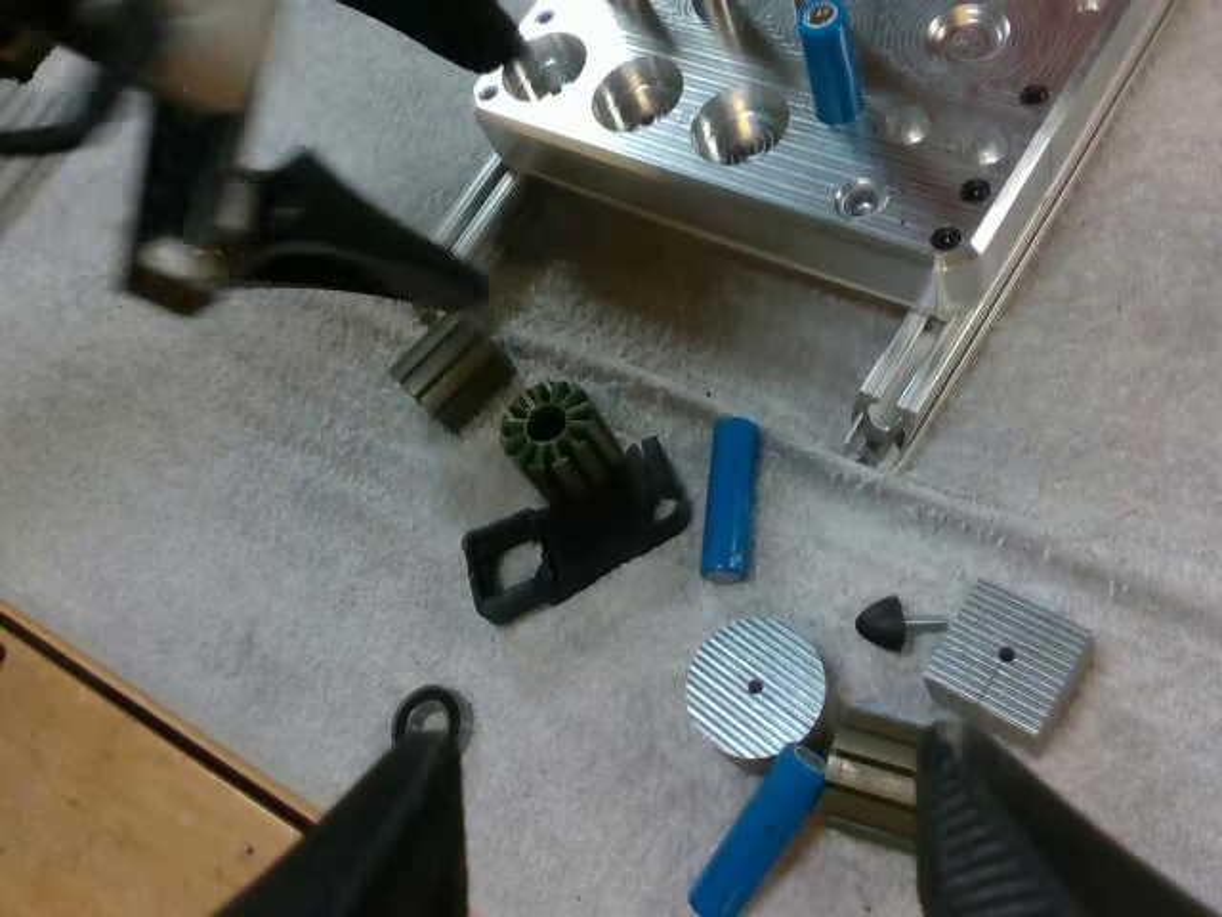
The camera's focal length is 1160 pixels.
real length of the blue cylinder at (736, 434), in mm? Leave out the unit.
65
